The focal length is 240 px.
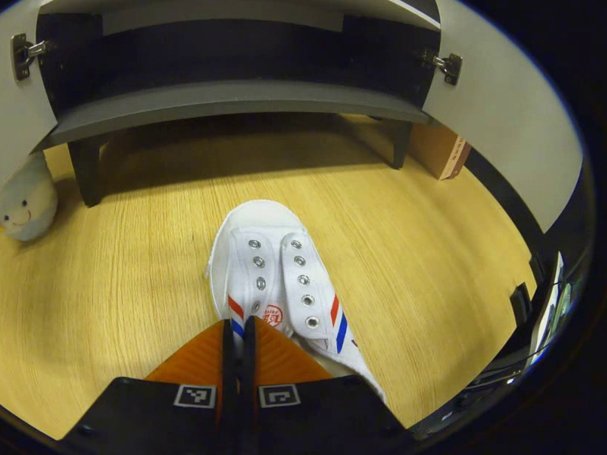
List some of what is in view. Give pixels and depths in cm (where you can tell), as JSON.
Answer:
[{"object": "shoe cabinet", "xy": [224, 97], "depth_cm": 17.4}, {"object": "plush toy", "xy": [24, 200]}, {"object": "wooden floor", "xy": [98, 273], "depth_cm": 16.2}, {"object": "box", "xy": [440, 152]}]

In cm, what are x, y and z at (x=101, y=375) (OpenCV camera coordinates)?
(-15.4, 15.4, 10.5)

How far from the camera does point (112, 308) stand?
0.149 meters

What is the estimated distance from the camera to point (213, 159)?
0.994 feet

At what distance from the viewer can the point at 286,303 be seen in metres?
0.152

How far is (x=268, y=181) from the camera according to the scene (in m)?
0.296

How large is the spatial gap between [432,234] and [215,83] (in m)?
0.356

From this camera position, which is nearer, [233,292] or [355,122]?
[233,292]

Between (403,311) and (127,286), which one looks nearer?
(127,286)

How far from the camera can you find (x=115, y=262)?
0.578 ft

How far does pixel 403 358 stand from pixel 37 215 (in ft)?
1.412

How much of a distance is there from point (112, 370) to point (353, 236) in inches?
11.51

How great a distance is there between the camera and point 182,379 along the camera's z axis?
0.068m

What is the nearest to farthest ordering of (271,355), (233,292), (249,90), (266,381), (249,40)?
(266,381)
(271,355)
(233,292)
(249,90)
(249,40)

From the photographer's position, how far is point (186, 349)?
0.092 meters

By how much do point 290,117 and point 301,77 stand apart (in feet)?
0.596

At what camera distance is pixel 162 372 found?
69 mm

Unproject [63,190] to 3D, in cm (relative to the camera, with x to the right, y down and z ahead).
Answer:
(-33.7, -5.9, 20.1)
